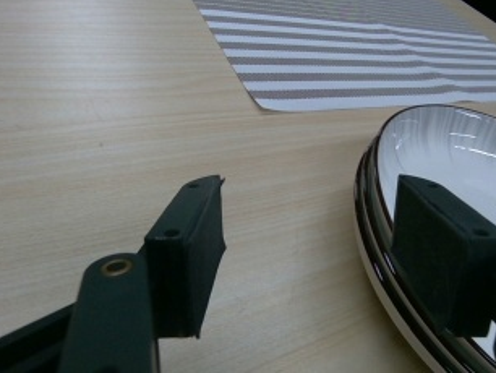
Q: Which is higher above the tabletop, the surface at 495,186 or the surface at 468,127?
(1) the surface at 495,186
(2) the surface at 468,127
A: (2)
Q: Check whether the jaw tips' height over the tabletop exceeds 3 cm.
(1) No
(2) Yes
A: (2)
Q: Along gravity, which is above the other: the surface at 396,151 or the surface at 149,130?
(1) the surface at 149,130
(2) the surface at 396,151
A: (2)
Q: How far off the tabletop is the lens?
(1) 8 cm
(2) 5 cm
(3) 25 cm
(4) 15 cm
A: (4)
